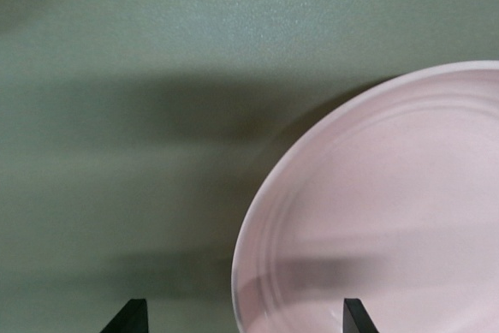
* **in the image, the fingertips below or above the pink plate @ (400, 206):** below
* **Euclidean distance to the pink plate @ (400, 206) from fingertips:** 89mm
